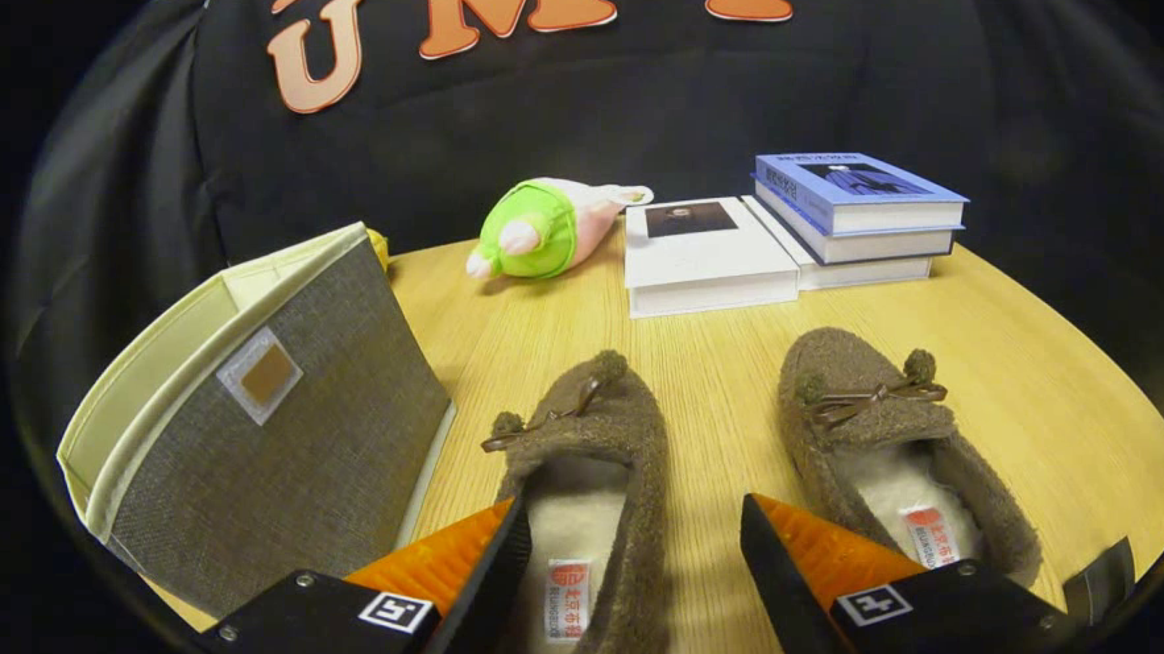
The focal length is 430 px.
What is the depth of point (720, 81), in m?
0.61
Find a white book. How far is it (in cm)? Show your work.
Pixel: (707, 259)
Edges: (625, 263), (779, 246)
Apparent size = sqrt((779 - 625)^2 + (263 - 246)^2) = 155 px
Actual size ≈ 15.8 cm
Distance from the camera = focal length * actual size / apparent size = 430 * 15.8 / 155 = 43.8 cm
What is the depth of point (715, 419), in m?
0.27
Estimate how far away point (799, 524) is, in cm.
11.6
